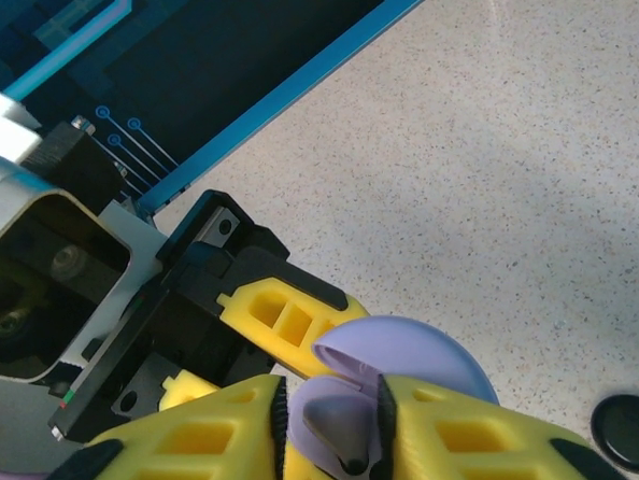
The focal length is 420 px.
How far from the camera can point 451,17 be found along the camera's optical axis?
1.897 feet

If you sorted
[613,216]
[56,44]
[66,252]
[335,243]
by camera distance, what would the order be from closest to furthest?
[66,252], [613,216], [335,243], [56,44]

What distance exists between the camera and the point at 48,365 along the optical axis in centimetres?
11.1

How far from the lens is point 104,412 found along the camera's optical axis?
13.3cm

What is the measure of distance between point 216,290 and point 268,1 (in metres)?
0.58

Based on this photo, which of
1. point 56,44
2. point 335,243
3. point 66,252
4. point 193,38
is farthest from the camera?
point 193,38

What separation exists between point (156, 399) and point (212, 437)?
0.06 m

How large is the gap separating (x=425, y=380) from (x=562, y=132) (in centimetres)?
42.5

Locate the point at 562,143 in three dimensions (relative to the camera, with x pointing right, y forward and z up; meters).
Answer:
(0.244, 0.416, 0.097)

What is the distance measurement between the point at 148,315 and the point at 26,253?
0.05m

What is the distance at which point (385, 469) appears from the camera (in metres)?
0.09

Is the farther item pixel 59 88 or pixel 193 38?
pixel 193 38

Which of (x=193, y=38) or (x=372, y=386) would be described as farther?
(x=193, y=38)

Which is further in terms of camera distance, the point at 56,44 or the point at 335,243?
the point at 56,44

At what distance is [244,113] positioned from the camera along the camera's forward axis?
672 mm

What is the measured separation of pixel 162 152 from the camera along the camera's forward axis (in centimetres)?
65.4

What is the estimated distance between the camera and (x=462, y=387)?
0.289ft

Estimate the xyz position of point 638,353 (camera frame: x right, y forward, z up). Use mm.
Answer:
(238, 307, -85)

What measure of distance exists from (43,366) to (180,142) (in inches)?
23.51

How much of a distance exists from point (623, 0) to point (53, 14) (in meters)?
0.66

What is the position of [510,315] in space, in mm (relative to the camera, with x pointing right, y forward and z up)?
(164, 356, -65)

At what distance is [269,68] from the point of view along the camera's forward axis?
2.155 ft

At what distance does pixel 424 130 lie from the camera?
1.628ft
